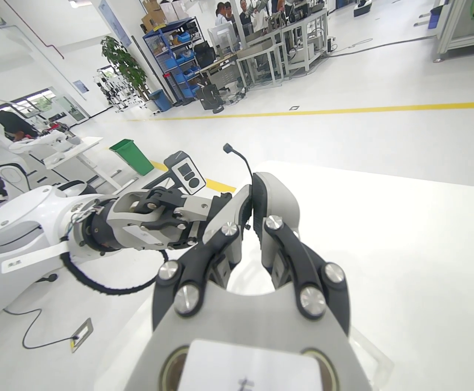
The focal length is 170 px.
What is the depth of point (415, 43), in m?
2.674
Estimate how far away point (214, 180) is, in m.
1.766
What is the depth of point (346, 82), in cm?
247.5
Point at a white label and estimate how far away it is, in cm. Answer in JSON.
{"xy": [214, 366], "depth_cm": 4.2}
